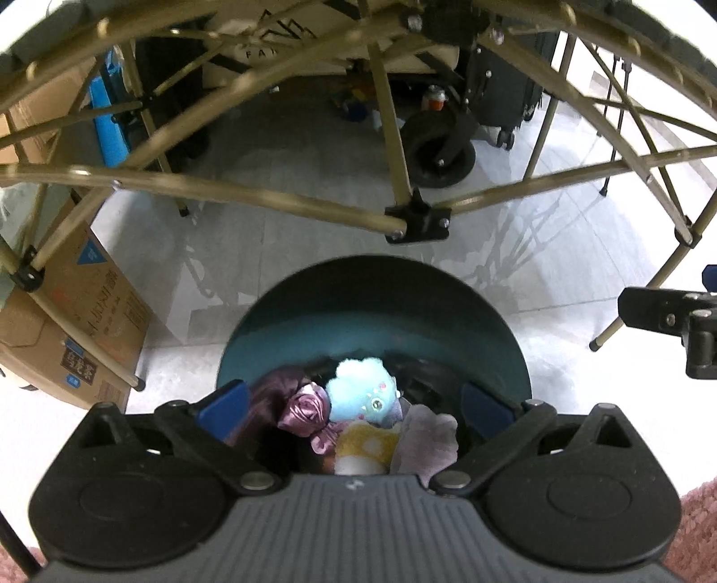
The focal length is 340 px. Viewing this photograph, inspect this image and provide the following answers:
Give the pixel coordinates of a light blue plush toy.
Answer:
(363, 395)

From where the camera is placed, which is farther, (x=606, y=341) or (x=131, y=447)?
(x=606, y=341)

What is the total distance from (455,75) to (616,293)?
59.5 cm

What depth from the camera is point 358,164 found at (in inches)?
31.43

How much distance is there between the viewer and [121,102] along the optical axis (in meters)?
0.537

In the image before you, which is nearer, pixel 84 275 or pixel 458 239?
pixel 84 275

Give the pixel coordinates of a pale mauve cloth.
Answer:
(426, 435)

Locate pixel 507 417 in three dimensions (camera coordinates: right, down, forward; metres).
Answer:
(0.050, 0.039, 0.098)

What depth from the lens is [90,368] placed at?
0.366 metres

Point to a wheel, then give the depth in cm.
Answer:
[442, 152], 65.4 cm

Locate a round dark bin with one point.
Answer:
(371,292)

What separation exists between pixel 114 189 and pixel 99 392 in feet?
1.237

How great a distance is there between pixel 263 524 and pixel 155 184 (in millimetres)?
199

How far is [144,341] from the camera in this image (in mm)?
524

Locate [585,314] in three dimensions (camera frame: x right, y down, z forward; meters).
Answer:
(0.462, 0.028, 0.563)

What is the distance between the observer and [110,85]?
497 millimetres

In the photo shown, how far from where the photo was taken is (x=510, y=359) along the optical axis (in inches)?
8.94

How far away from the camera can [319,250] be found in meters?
0.641

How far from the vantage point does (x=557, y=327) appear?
0.548 metres

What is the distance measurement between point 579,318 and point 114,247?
105.1 cm
